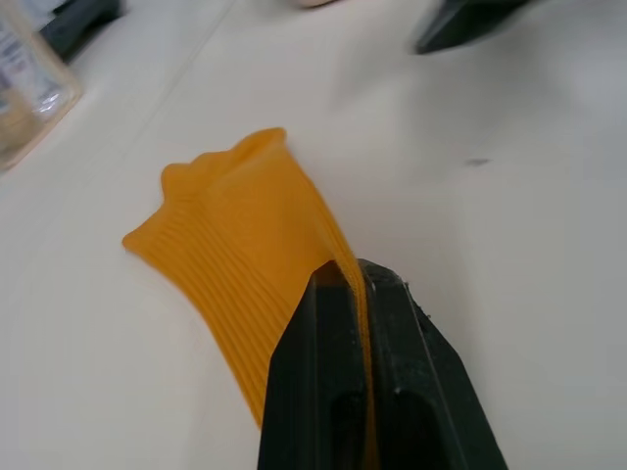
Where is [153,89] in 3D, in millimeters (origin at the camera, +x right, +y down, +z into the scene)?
(-133, -119, 316)

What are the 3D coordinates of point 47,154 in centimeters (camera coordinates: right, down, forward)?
(-21.1, -6.4, 30.2)

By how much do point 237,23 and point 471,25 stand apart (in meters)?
0.272

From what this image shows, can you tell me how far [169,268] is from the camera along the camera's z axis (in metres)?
0.162

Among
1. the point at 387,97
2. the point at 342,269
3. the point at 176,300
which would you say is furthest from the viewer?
the point at 387,97

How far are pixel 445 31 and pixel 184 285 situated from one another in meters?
0.136

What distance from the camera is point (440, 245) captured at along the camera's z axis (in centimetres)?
13.7

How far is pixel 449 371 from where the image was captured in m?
0.061

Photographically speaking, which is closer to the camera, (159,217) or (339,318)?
(339,318)

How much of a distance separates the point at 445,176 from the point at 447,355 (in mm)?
107

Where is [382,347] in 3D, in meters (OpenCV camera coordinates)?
(0.011, 0.018, 0.063)

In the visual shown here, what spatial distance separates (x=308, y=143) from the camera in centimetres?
19.8

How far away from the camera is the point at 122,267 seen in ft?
0.599

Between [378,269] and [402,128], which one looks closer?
[378,269]

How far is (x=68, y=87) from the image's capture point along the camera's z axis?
367mm

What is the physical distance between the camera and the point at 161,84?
31.6 centimetres

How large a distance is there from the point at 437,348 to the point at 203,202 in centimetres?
13.7

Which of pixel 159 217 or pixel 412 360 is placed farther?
pixel 159 217

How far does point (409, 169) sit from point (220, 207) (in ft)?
0.270

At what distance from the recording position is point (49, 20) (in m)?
0.432

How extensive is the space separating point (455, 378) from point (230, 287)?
9.6 centimetres

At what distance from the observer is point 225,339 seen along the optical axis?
0.128m

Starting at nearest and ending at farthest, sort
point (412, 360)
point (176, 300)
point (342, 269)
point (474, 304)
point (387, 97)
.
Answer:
point (412, 360) → point (342, 269) → point (474, 304) → point (176, 300) → point (387, 97)
